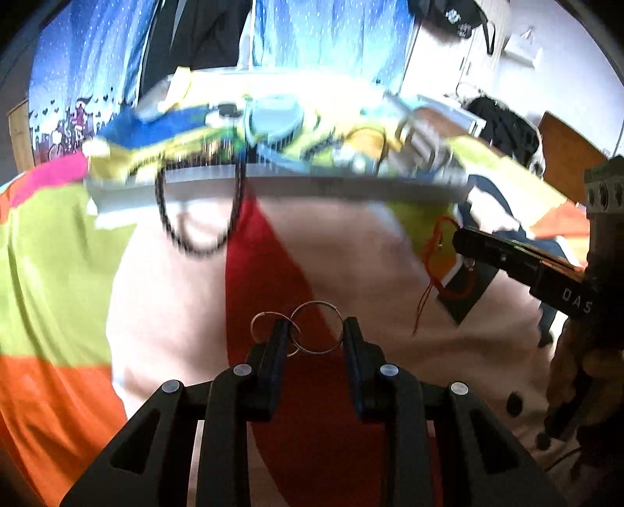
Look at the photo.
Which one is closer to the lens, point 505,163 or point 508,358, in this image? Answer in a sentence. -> Point 508,358 is in front.
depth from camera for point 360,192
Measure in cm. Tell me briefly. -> 17.8 cm, roughly.
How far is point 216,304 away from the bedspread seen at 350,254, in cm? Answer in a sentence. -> It's about 10.5 cm.
